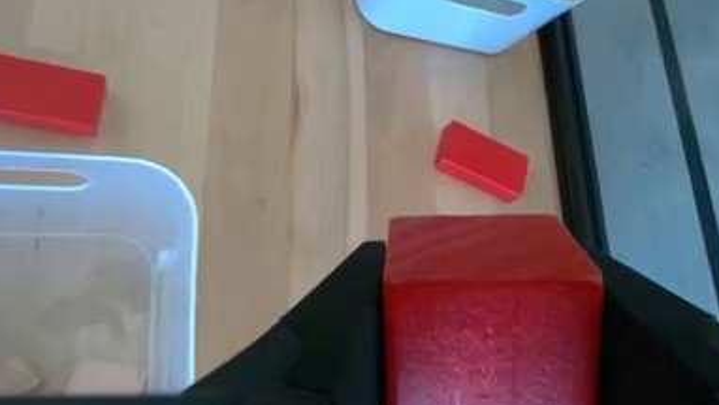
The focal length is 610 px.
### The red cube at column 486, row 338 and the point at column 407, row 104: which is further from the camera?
The point at column 407, row 104

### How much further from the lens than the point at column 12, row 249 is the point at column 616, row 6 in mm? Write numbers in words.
One thousand four hundred eighty-nine millimetres

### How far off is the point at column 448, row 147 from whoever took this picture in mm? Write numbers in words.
Three hundred eighty-nine millimetres

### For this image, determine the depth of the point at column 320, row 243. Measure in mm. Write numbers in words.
Three hundred fifty millimetres

